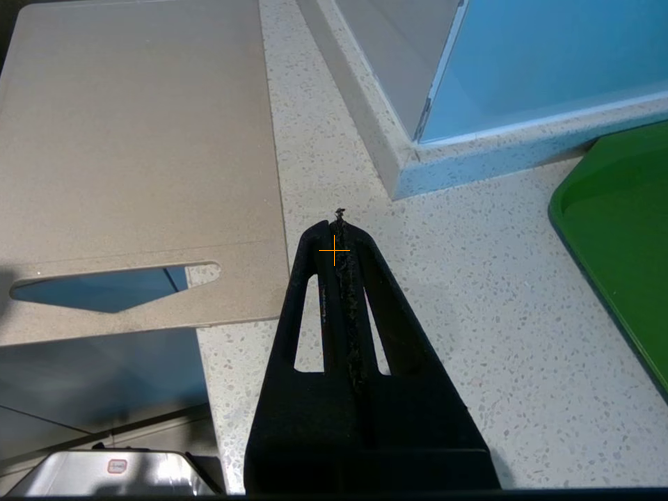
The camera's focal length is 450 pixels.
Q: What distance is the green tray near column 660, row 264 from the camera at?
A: The estimated depth of the green tray near column 660, row 264 from the camera is 36.4 cm.
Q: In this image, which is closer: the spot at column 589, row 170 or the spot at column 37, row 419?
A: Between the spot at column 589, row 170 and the spot at column 37, row 419, the one closer to the camera is the spot at column 589, row 170.
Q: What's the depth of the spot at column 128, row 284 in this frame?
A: The z-distance from the camera to the spot at column 128, row 284 is 32.7 cm.
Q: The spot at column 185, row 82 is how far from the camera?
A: In camera coordinates, the spot at column 185, row 82 has a depth of 41.4 cm.
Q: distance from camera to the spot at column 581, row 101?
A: The range from the camera to the spot at column 581, row 101 is 36.2 cm.
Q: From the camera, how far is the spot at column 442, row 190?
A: The distance between the lens and the spot at column 442, row 190 is 38.1 cm.
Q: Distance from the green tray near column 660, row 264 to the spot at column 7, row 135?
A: A straight line from the spot at column 7, row 135 to the green tray near column 660, row 264 would be 54.7 cm long.
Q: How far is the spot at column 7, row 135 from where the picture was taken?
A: The spot at column 7, row 135 is at a depth of 36.9 cm.
